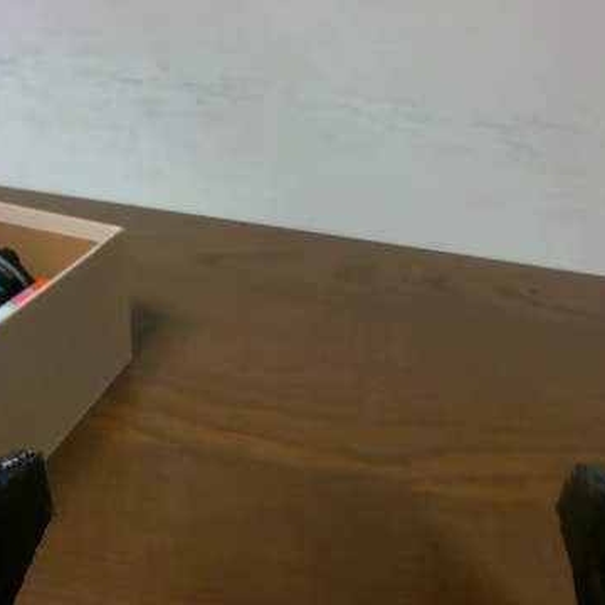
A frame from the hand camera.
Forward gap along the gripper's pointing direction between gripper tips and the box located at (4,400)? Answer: 0.140 metres.
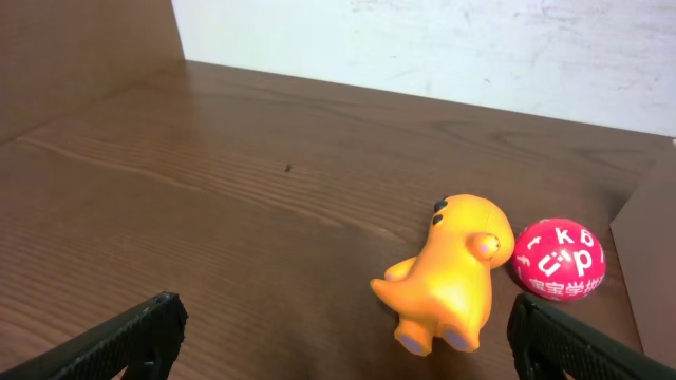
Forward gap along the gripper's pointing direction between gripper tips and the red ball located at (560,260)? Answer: 0.128 metres.
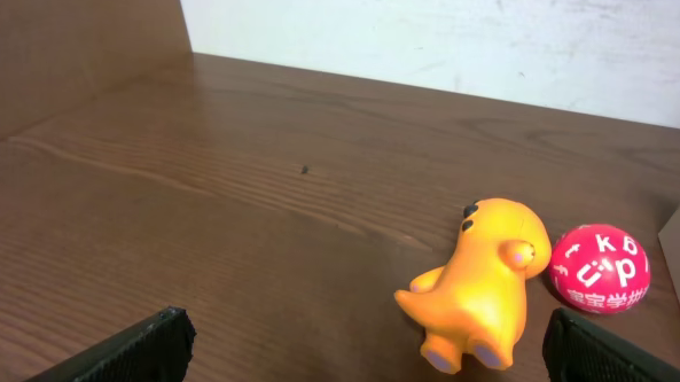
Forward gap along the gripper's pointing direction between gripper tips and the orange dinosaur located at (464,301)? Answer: 0.092 metres.
